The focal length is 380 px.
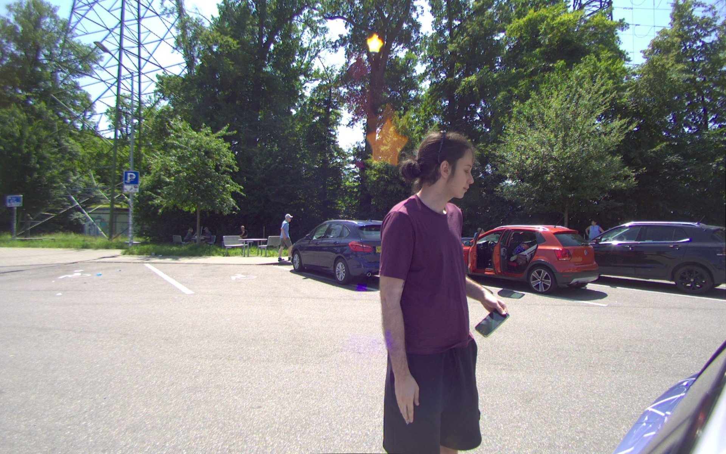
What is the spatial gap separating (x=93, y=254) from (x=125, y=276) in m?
8.50

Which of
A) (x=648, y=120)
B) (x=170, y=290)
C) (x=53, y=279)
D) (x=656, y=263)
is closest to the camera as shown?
(x=170, y=290)

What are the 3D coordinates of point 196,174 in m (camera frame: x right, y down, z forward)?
(-7.70, -2.21, 17.89)

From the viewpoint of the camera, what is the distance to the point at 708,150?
19.4 metres

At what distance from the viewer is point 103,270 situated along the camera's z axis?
11506 millimetres

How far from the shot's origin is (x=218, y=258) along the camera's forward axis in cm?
1485

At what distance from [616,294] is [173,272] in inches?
448

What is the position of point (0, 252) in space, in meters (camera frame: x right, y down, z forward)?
(-15.79, 1.29, 16.60)

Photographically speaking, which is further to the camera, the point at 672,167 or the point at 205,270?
the point at 672,167

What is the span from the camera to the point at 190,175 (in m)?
18.0

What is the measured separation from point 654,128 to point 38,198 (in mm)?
41127

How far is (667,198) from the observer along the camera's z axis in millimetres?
20283

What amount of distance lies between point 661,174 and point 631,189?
1.94m

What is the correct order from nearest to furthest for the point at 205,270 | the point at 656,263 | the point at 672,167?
the point at 656,263 → the point at 205,270 → the point at 672,167

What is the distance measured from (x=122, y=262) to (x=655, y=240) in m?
16.6

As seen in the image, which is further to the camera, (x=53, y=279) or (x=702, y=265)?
(x=53, y=279)

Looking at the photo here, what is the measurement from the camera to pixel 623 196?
780 inches

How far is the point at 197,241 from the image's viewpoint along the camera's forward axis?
61.3 ft

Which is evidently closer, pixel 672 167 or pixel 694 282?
pixel 694 282

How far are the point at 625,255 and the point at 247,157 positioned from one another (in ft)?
79.9

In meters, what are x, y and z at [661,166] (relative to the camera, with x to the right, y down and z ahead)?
(16.14, -2.88, 19.99)

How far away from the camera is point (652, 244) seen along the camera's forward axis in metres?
9.04

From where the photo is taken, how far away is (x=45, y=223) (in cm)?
4307
